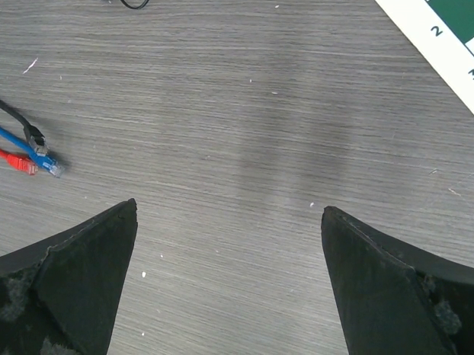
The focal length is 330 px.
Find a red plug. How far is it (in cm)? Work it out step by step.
Pixel: (20, 162)
Opposite edges: (7, 157), (37, 169)
Size in the image = √((37 − 7)² + (169 − 157)²) = 32 px
Actual size ≈ 3.5 cm
Distance = focal length × actual size / size in the image = 330 × 3.5 / 32 = 36.1 cm
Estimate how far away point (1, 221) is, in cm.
37.4
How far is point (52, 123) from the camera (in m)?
0.33
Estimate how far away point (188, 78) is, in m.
0.28
